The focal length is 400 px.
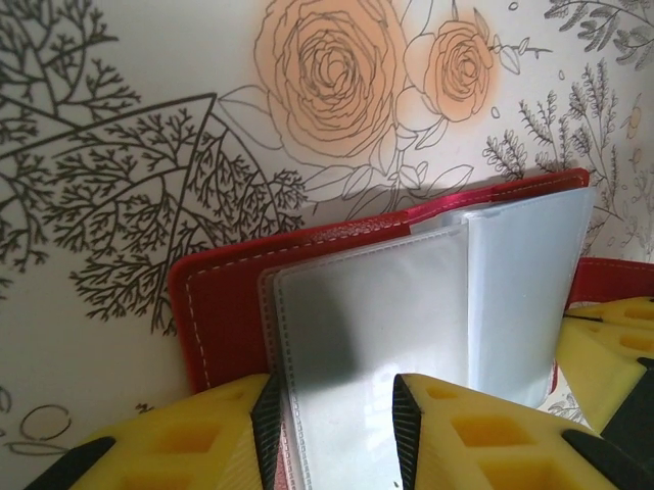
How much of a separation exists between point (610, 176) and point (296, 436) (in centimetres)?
17.4

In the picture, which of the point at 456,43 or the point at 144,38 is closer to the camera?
the point at 144,38

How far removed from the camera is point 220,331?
83 millimetres

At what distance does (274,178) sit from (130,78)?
32 mm

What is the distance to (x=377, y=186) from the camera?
0.103 metres

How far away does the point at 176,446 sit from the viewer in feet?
0.230

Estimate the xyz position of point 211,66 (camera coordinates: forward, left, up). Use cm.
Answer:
(7.4, 2.2, 3.3)

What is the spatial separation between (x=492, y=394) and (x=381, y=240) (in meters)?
0.086

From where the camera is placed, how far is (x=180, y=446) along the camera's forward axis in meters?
0.071

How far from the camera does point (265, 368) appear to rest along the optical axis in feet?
0.293

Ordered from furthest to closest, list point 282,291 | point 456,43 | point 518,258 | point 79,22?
point 518,258, point 456,43, point 282,291, point 79,22

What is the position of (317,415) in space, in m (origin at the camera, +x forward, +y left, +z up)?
(0.097, 0.003, -0.042)

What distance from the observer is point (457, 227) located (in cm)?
10.9

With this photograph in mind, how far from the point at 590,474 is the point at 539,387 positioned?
0.126 m

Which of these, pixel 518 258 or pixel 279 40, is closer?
pixel 279 40

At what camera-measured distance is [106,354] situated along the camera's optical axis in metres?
0.075

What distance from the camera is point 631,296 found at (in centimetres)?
17.3

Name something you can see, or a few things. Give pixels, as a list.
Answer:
- clear sleeve page [368,338]
